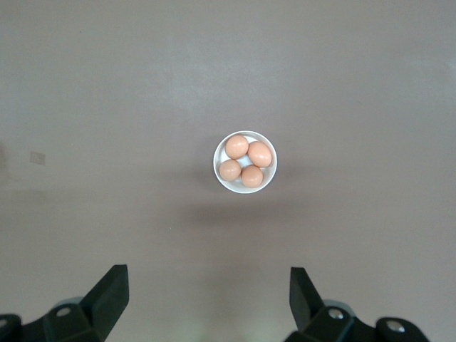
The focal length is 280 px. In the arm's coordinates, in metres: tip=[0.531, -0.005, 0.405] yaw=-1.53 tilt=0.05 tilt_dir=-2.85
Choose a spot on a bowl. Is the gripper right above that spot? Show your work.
Bowl: at (217, 172)
Where the gripper would land: (219, 172)
Error right in the picture ~ -0.004 m
Error up in the picture ~ -0.001 m
Picture right, in the arm's axes = (cos(yaw), sin(yaw)) = (cos(-1.53), sin(-1.53)) = (0.041, -0.999)
Picture up, in the arm's axes = (-sin(yaw), cos(yaw)) = (0.999, 0.041)
Move = error right * picture right + error up * picture up = -0.004 * (0.041, -0.999) + (-0.001) * (0.999, 0.041) = (-0.001, 0.004) m
Target = tip + move = (0.531, -0.005) + (-0.001, 0.004) = (0.530, -0.001) m
Distance to move = sqrt((-0.001)**2 + 0.004**2) = 0.004 m
Lined up (within 0.02 m)? 0.004 < 0.02, so yes
